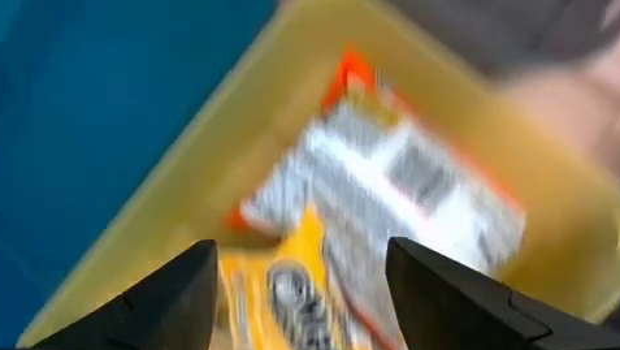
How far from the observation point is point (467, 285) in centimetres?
7.9

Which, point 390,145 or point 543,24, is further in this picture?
point 543,24

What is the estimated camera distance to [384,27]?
20.7 centimetres

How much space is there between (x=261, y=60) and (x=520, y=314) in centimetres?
17.1

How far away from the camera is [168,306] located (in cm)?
6.7

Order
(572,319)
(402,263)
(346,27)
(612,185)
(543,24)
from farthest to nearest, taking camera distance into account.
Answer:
(543,24)
(346,27)
(612,185)
(402,263)
(572,319)

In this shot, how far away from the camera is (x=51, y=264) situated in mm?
278

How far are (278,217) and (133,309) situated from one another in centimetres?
16.0

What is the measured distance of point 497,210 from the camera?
0.22 m

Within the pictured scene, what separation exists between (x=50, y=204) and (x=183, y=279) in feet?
0.86

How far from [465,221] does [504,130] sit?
0.154 ft

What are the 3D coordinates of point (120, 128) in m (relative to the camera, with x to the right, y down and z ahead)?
(-0.131, -0.032, 0.283)

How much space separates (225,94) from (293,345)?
0.427 ft

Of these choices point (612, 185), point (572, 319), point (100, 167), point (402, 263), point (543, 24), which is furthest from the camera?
point (100, 167)

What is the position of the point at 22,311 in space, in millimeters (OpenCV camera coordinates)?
(-185, 88, 252)

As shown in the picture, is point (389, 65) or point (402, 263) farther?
point (389, 65)

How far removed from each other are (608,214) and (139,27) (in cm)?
28.7

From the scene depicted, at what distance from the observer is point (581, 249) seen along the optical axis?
0.21m

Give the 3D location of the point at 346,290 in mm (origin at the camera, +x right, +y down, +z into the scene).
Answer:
(18, 57, 210)

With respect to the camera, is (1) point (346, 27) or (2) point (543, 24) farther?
(2) point (543, 24)

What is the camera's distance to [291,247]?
0.704 ft

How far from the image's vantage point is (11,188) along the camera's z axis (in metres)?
0.29

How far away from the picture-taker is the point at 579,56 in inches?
9.93
